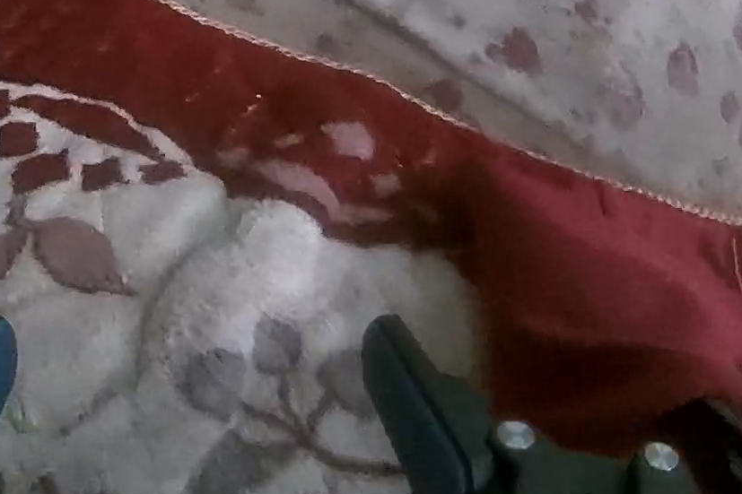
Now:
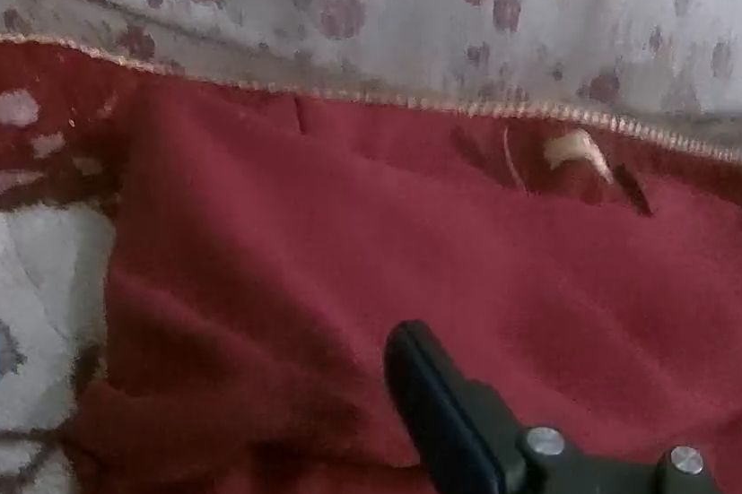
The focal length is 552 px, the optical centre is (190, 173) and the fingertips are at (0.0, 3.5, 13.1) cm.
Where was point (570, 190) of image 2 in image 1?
out of view
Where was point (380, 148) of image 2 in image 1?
[654, 240]
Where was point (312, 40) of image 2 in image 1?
[598, 127]
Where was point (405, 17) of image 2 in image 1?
[674, 121]
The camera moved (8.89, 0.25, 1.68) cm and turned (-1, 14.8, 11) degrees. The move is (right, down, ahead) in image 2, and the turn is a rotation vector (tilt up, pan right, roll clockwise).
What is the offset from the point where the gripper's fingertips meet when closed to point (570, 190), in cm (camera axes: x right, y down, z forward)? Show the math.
Same point in image 1: out of view, so can't triangulate
Depth ≈ 21.4 cm
Right of the camera ≈ 17.8 cm
Down from the camera ≈ 0.8 cm
Offset = (right, down, depth) - fingertips = (17.8, 0.8, 21.4) - (0.0, 3.5, 13.1) = (17.8, -2.7, 8.3) cm
Would the fingertips close on that exact spot? no
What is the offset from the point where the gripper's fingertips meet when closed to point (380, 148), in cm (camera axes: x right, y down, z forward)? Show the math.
Same point in image 1: (654, 240)
Lens distortion: too large to triangulate
Depth ≈ 23.5 cm
Right of the camera ≈ 8.5 cm
Down from the camera ≈ -1.1 cm
Offset = (right, down, depth) - fingertips = (8.5, -1.1, 23.5) - (0.0, 3.5, 13.1) = (8.5, -4.6, 10.4) cm
Would the fingertips close on that exact spot? no
